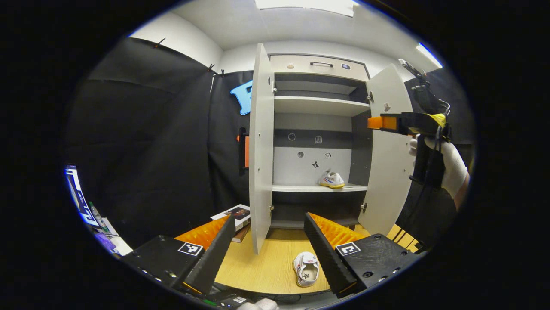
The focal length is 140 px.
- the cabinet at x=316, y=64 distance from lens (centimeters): 49
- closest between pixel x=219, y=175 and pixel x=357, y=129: pixel x=357, y=129
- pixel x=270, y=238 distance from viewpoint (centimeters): 57
